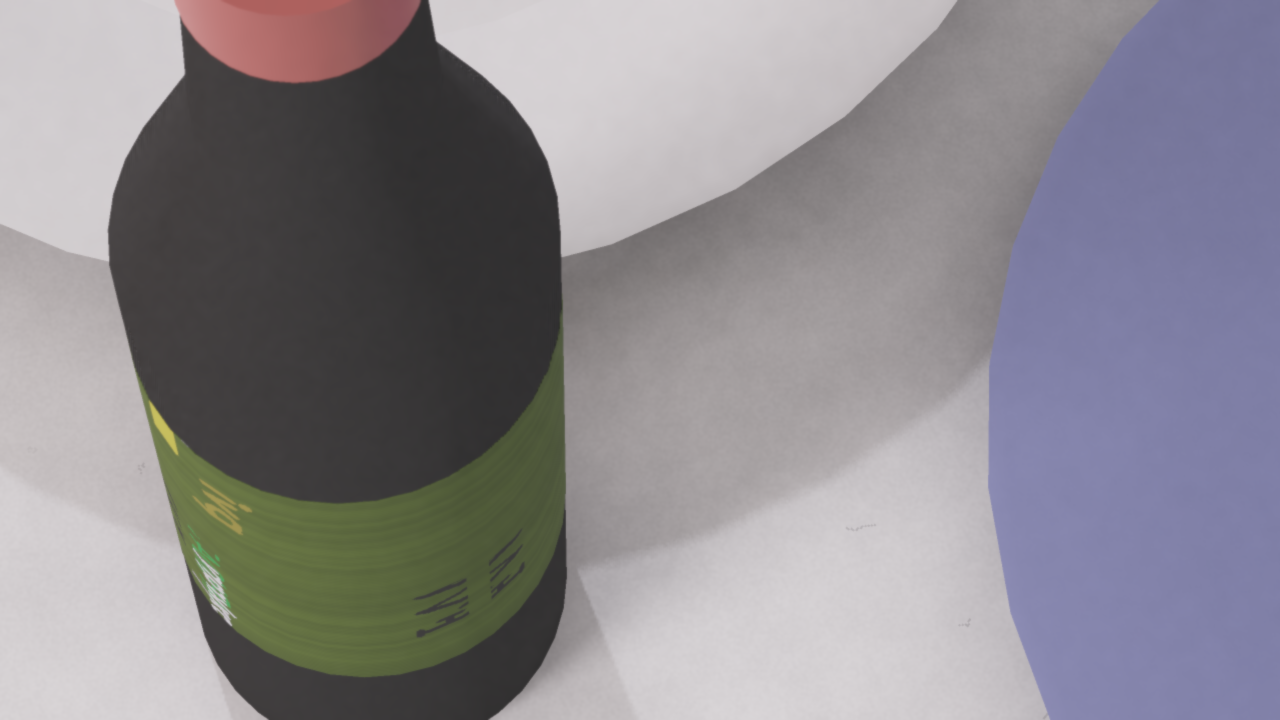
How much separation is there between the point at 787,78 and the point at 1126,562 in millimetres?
98

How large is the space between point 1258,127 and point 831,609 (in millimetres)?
108

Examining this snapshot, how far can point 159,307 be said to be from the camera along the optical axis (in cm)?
56.4

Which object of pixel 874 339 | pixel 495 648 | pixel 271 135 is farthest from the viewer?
pixel 874 339

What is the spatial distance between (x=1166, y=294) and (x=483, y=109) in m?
0.189

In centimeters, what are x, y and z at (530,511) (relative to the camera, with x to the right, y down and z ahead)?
(-1.6, 2.2, 63.2)

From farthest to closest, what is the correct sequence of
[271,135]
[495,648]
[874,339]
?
1. [874,339]
2. [495,648]
3. [271,135]

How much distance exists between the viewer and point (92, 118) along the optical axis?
0.722 m

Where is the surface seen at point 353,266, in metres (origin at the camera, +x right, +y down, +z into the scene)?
(-0.036, -0.012, 0.544)

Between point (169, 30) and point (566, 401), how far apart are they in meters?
0.094

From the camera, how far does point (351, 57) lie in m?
0.501

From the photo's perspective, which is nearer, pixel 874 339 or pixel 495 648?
pixel 495 648

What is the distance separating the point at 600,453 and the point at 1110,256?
0.089 metres

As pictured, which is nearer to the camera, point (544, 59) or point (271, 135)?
point (271, 135)

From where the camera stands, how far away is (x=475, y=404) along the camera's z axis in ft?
1.882

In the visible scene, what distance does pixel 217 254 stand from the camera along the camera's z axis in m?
0.547

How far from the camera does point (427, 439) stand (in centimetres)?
57.5

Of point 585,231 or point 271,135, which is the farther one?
point 585,231

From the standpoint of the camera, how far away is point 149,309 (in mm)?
567

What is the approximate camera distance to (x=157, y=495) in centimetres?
71.2

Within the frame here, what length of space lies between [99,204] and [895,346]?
0.435 ft

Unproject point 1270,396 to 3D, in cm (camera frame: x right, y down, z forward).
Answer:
(10.3, 0.6, 71.4)

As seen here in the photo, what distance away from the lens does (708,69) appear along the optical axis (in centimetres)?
72.5
